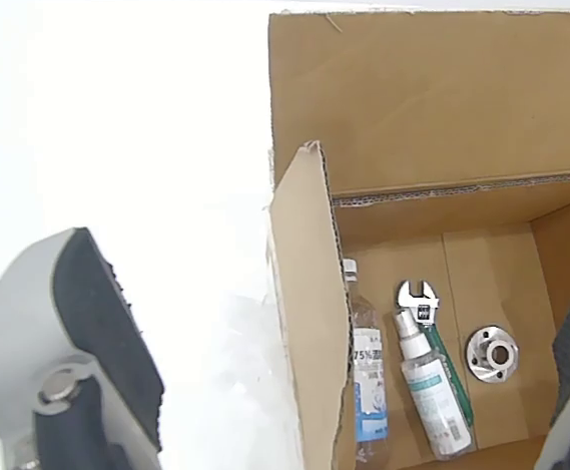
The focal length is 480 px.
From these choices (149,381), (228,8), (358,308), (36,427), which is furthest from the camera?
(228,8)

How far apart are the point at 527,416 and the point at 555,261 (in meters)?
0.162

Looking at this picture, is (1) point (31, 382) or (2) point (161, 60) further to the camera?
(2) point (161, 60)

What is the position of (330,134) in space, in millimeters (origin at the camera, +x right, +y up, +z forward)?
(28, 61, 290)

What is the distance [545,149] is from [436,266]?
0.607 ft

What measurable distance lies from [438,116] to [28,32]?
16.95 inches

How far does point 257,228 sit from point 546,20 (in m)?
0.309

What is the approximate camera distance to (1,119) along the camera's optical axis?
483 millimetres

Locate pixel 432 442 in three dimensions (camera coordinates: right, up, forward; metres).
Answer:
(0.136, -0.193, 0.425)

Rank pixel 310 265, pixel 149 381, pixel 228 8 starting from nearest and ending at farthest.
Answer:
pixel 149 381 → pixel 310 265 → pixel 228 8

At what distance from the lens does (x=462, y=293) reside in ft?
1.566

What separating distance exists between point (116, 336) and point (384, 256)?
1.311 ft

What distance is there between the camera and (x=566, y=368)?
0.327 feet

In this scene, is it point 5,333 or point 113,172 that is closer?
point 5,333

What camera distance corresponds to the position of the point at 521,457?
1.302 feet

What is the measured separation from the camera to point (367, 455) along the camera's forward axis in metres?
0.426

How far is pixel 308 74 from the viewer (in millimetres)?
261

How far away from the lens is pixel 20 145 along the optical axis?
1.571ft

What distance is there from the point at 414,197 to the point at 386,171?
3.6 cm

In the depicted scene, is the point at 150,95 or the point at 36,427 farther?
the point at 150,95

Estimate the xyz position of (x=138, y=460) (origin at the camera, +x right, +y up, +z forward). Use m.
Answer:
(-0.026, -0.040, 0.085)

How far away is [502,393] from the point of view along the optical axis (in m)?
0.456

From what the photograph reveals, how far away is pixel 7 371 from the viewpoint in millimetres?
86
